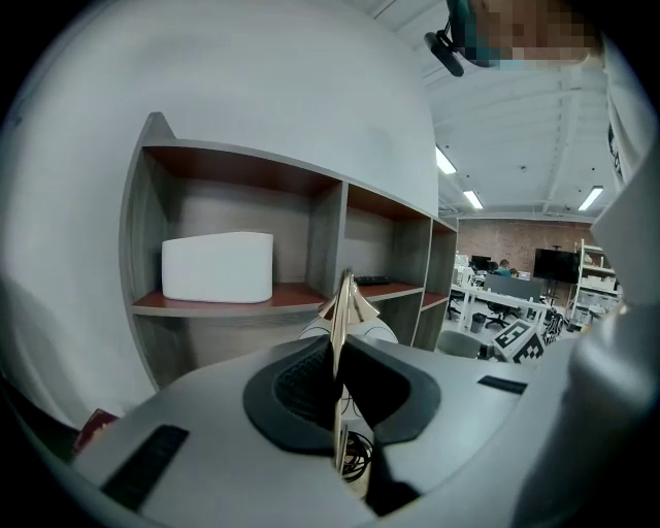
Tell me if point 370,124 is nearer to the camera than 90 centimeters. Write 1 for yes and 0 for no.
1

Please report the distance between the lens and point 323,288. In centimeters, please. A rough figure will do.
29 centimeters

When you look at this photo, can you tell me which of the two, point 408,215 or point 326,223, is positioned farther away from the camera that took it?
point 408,215

